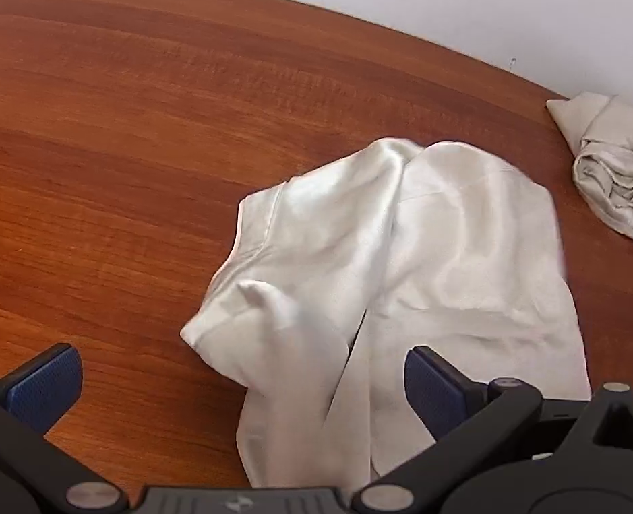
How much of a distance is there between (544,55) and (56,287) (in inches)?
26.61

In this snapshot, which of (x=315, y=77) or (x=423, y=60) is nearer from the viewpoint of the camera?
(x=315, y=77)

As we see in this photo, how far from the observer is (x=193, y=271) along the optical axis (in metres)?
0.352

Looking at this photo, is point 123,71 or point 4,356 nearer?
point 4,356

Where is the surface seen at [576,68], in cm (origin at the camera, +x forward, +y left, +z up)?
(63.2, -39.5, 26.7)

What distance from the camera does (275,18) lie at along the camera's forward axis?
0.568 meters

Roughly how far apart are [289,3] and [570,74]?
0.424 m

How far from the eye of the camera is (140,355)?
307mm

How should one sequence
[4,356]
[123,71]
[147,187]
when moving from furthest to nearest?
1. [123,71]
2. [147,187]
3. [4,356]

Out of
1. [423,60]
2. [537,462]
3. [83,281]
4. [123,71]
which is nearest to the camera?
[537,462]

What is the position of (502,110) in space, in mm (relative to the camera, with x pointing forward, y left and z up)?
(590, -242, 181)

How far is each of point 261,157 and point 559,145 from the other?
1.319ft

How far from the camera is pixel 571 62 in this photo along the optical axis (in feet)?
2.061

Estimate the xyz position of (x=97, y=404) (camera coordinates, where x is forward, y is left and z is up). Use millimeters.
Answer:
(280, 133, -94)

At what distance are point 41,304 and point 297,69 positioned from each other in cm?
36.1

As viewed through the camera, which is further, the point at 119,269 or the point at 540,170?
the point at 540,170

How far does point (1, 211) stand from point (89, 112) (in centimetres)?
13.1

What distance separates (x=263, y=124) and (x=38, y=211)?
0.719ft

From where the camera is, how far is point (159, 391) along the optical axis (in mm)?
298

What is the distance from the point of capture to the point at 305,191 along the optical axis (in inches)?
15.81

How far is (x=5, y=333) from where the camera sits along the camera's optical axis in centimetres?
28.4

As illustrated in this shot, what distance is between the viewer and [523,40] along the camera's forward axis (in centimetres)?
61.5

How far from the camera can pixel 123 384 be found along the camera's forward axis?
29.3 cm
